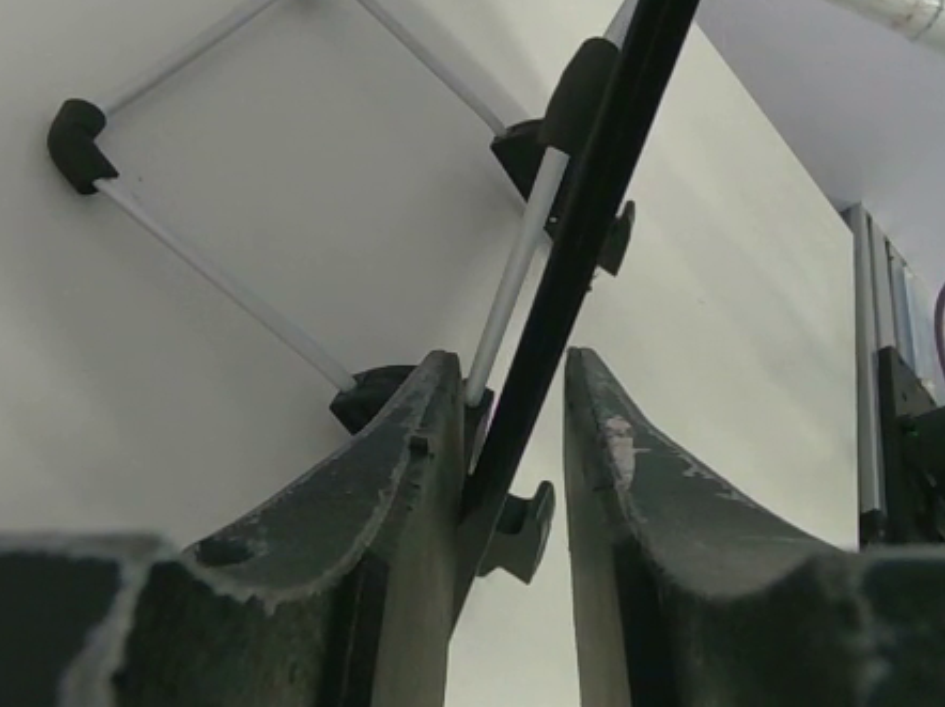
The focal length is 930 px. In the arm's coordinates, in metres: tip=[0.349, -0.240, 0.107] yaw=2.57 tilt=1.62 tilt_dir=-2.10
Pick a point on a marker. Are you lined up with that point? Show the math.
Marker: at (926, 9)
Spot straight below the gripper: (203, 565)
Gap right in the picture ~ 0.013 m
Gap up in the picture ~ 0.030 m
Picture right, in the arm's axes = (cos(yaw), sin(yaw)) = (cos(2.57), sin(2.57)) = (-0.841, 0.541)
Picture up, in the arm's axes = (-sin(yaw), cos(yaw)) = (-0.541, -0.841)
Move = gap right * picture right + gap up * picture up = 0.013 * (-0.841, 0.541) + 0.030 * (-0.541, -0.841) = (-0.027, -0.018) m
New position = tip + move = (0.349, -0.240) + (-0.027, -0.018) = (0.322, -0.258) m
Length of the move = sqrt((-0.027)**2 + (-0.018)**2) = 0.032 m
Lined up (within 0.02 m)? 0.032 >= 0.02, so no
